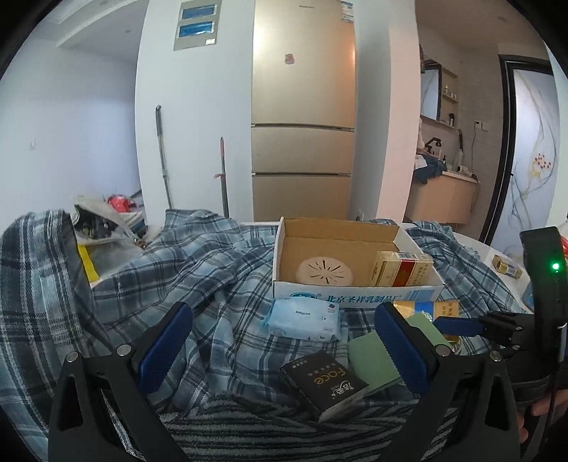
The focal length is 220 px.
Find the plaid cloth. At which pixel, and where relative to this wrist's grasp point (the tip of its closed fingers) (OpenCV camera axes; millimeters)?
(213,284), offset (-88, 21, 128)

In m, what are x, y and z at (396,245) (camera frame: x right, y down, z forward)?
(0.226, 0.011, 0.397)

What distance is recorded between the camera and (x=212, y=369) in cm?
17.6

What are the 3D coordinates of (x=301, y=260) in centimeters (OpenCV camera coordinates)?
(2.8, 3.4, 35.1)

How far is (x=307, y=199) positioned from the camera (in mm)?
1138

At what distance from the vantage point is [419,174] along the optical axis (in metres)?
1.20

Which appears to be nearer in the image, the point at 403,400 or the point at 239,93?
the point at 403,400

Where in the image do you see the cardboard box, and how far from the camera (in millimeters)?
(355, 295), 247 millimeters

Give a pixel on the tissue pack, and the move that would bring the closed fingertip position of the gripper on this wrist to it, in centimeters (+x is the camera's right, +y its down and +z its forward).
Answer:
(304, 318), offset (2.1, 4.7, 8.7)

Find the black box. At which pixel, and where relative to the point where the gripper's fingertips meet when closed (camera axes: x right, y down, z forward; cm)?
[321, 386], offset (3.0, 8.0, 1.2)

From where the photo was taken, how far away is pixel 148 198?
1507mm

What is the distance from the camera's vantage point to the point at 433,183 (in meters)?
1.21

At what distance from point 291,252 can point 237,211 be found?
1.36 meters

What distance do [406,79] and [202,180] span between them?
157.1cm

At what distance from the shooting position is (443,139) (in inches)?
57.73

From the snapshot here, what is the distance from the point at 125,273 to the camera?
21.0 centimetres

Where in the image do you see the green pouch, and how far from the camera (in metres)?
[373,359], 0.175 metres

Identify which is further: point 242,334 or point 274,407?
point 242,334

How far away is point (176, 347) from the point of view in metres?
0.08

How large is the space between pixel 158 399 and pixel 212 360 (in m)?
0.07

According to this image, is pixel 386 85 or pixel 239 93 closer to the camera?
pixel 386 85

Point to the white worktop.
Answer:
[476,249]

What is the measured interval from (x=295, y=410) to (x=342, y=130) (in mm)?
1130
